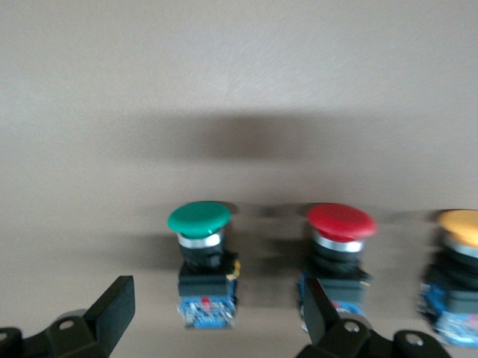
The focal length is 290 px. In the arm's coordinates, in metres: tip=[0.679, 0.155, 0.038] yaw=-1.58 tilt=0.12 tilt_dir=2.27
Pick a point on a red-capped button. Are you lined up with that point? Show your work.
Red-capped button: at (340, 221)
Going straight down, the gripper lands at: (226, 268)
Offset right in the picture ≈ 0.070 m
Offset up in the picture ≈ 0.032 m
Picture right, in the arm's axes = (cos(yaw), sin(yaw)) = (cos(-1.58), sin(-1.58)) = (-0.009, -1.000)
Picture up, in the arm's axes = (-sin(yaw), cos(yaw)) = (1.000, -0.009)
Move = offset right * picture right + offset up * picture up = 0.070 * (-0.009, -1.000) + 0.032 * (1.000, -0.009) = (0.031, -0.070) m
Goal = tip + move = (0.679, 0.155) + (0.031, -0.070) = (0.710, 0.085) m
Length of the move = sqrt(0.031^2 + (-0.070)^2) = 0.077 m
Lined up (within 0.02 m)? 0.077 >= 0.02, so no
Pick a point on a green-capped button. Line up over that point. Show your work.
Green-capped button: at (199, 218)
Going straight down, the gripper lands at: (226, 268)
Offset right in the picture ≈ -0.015 m
Offset up in the picture ≈ 0.033 m
Picture right, in the arm's axes = (cos(yaw), sin(yaw)) = (cos(-1.58), sin(-1.58)) = (-0.009, -1.000)
Picture up, in the arm's axes = (-sin(yaw), cos(yaw)) = (1.000, -0.009)
Move = offset right * picture right + offset up * picture up = -0.015 * (-0.009, -1.000) + 0.033 * (1.000, -0.009) = (0.033, 0.015) m
Goal = tip + move = (0.679, 0.155) + (0.033, 0.015) = (0.712, 0.170) m
Length of the move = sqrt(0.033^2 + 0.015^2) = 0.036 m
Lined up before moving (within 0.02 m)? 0.036 >= 0.02, so no
